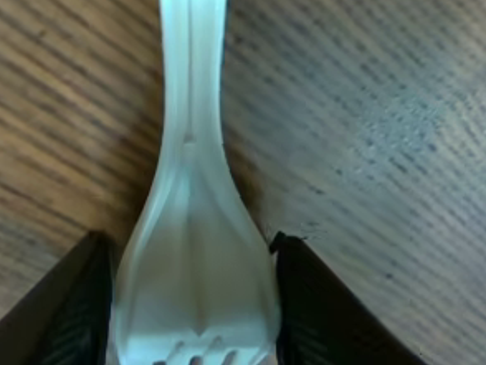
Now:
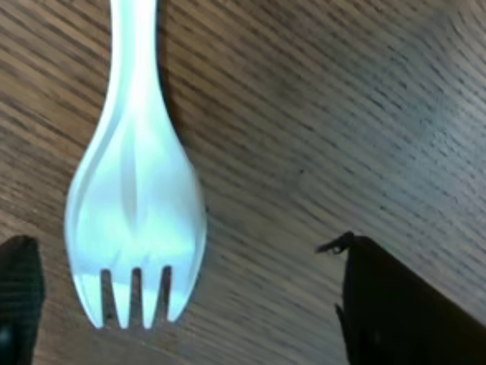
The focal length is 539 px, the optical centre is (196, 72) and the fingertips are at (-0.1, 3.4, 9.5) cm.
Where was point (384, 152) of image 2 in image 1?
[399, 219]
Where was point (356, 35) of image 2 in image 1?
[388, 91]
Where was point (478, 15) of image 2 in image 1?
out of view
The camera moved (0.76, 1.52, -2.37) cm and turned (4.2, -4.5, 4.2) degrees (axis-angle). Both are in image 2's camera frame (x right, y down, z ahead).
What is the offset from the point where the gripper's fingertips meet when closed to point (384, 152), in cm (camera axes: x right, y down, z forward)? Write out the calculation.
Match in image 1: (399, 219)
Lens distortion: small
Corrected for the turn = (399, 219) rotated by (-4.2, 4.5, -4.2) degrees = (467, 250)
Shift in y = 250 − 152 = 98 px
Pixels from centre = 250 − 72 = 178 px
Depth = (focal length × move down − pixels from centre × move ahead) / shift = (539 × 1.52 − 178 × (-2.37)) / 98 = (819.28 − (-421.86)) / 98 = 1241.14 / 98 = 12.7 cm
Right of the camera = (x − centre x) × depth / focal length = (384 − 196) × 12.7 / 539 = 4.4 cm
Down from the camera = (y − centre y) × depth / focal length = (152 − 72) × 12.7 / 539 = 1.9 cm
From the fingertips = (right, down, depth) − fingertips = (4.4, 1.9, 12.7) − (-0.1, 3.4, 9.5) = (4.5, -1.5, 3.2) cm
Between the fingers? no
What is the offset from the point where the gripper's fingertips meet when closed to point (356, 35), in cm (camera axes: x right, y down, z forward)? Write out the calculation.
Match in image 1: (388, 91)
Lens distortion: small
Corrected for the turn = (388, 91) rotated by (-4.2, 4.5, -4.2) degrees = (441, 116)
Shift in x = 441 − 356 = 85 px
Pixels from centre = 441 − 196 = 245 px
Depth = (focal length × move right − pixels from centre × move ahead) / shift = (539 × 0.76 − 245 × (-2.37)) / 85 = (409.64 − (-580.65)) / 85 = 990.29 / 85 = 11.7 cm
Right of the camera = (x − centre x) × depth / focal length = (356 − 196) × 11.7 / 539 = 3.5 cm
Down from the camera = (y − centre y) × depth / focal length = (35 − 72) × 11.7 / 539 = -0.8 cm
From the fingertips = (right, down, depth) − fingertips = (3.5, -0.8, 11.7) − (-0.1, 3.4, 9.5) = (3.6, -4.2, 2.2) cm
Between the fingers? no
